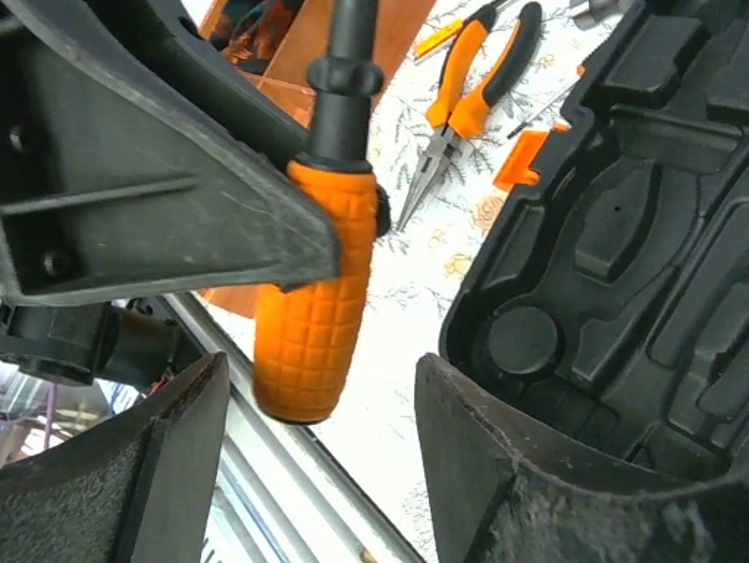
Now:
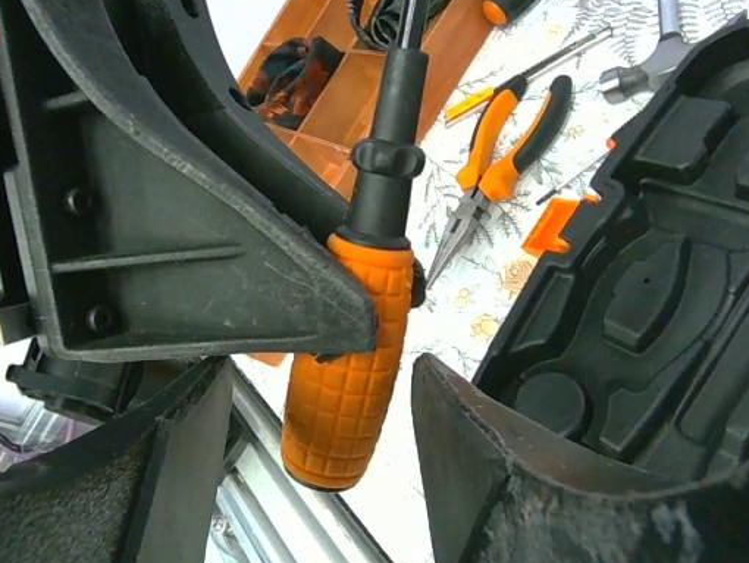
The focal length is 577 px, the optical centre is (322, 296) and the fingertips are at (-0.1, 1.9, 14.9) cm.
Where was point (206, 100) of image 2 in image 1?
[154, 29]
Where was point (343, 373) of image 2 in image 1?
[309, 303]
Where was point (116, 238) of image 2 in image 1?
[68, 177]
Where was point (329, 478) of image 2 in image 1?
[301, 410]
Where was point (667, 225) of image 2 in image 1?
[637, 151]
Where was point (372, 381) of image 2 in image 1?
[339, 310]
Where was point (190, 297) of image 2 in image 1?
[148, 234]
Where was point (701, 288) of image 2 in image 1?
[671, 214]
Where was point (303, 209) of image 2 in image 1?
[261, 137]
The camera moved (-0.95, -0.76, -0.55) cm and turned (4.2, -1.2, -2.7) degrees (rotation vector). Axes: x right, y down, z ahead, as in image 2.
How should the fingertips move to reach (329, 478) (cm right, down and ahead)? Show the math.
Match in image 1: (301, 410)
Lens distortion: small
With the camera's turn undone = (301, 410) rotated by (-4.2, 1.2, 2.7) degrees = (306, 454)
Disparity in y = 454 − 478 = -24 px
Pixels from centre = 454 − 296 = 158 px
Depth = (focal length × move down − pixels from centre × move ahead) / disparity = (577 × (-0.76) − 158 × (-0.55)) / (-24) = (-438.52 − (-86.9)) / (-24) = -351.62 / (-24) = 14.7 cm
Right of the camera = (x − centre x) × depth / focal length = (329 − 322) × 14.7 / 577 = 0.2 cm
Down from the camera = (y − centre y) × depth / focal length = (478 − 296) × 14.7 / 577 = 4.6 cm
Offset = (right, down, depth) − fingertips = (0.2, 4.6, 14.7) − (-0.1, 1.9, 14.9) = (0.3, 2.7, -0.2) cm
If I closed now, would that point be between the fingertips? maybe
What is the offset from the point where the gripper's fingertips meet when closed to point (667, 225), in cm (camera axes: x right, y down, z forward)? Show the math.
Match in image 1: (637, 151)
Lens distortion: small, but the shift is too small to rely on once the turn is undone
Depth by eye ≈ 29.1 cm
Right of the camera ≈ 17.6 cm
Down from the camera ≈ -3.6 cm
Offset = (right, down, depth) − fingertips = (17.6, -3.6, 29.1) − (-0.1, 1.9, 14.9) = (17.7, -5.5, 14.2) cm
If I closed now, would that point be between the fingertips? no
